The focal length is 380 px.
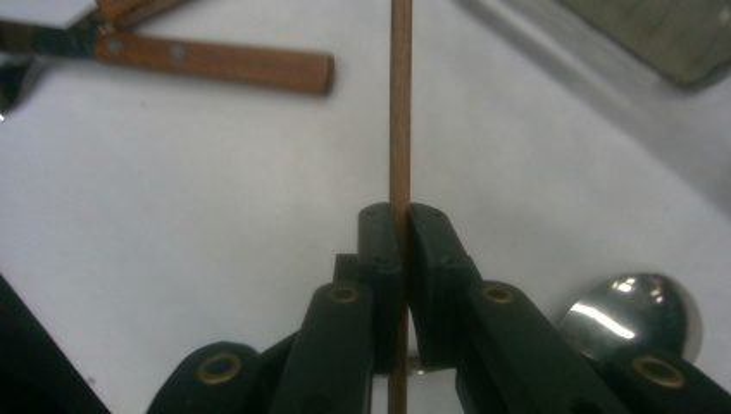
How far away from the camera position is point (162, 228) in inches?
6.03

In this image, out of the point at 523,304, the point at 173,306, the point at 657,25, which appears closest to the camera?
the point at 523,304

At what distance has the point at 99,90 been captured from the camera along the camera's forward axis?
16.3 centimetres

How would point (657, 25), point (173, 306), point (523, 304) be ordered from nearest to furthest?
point (523, 304) < point (657, 25) < point (173, 306)

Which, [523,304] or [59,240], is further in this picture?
[59,240]

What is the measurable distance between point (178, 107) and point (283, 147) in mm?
50

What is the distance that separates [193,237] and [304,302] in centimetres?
5.3

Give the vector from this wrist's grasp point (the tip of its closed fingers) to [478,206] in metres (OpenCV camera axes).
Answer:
(0.034, -0.007, 0.030)

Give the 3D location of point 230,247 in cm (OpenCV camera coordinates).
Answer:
(-5.4, 1.6, 14.9)

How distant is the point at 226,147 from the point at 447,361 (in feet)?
0.40

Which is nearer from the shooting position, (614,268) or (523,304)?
(523,304)

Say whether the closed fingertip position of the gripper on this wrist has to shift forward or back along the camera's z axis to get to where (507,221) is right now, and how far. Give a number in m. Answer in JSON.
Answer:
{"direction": "forward", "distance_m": 0.028}

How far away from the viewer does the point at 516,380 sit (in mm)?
49

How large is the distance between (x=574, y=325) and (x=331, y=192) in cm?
10.1

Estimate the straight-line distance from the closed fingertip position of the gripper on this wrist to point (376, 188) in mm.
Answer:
37

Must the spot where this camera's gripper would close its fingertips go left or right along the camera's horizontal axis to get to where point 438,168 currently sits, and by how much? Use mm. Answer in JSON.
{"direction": "right", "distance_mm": 20}

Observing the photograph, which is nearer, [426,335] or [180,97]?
[426,335]

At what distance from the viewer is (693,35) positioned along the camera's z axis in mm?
119

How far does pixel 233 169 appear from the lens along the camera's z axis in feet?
0.50

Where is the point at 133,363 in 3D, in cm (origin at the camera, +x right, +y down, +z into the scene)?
(-9.2, 6.2, 14.8)

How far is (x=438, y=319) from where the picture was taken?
0.07 meters

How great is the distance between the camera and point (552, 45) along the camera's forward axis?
0.15 m

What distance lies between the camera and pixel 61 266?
15.6 centimetres

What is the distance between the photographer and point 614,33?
0.14m

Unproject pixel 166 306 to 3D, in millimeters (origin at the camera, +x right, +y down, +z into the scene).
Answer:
(-79, 40, 149)

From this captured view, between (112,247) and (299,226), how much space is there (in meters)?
0.08

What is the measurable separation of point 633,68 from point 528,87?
40mm
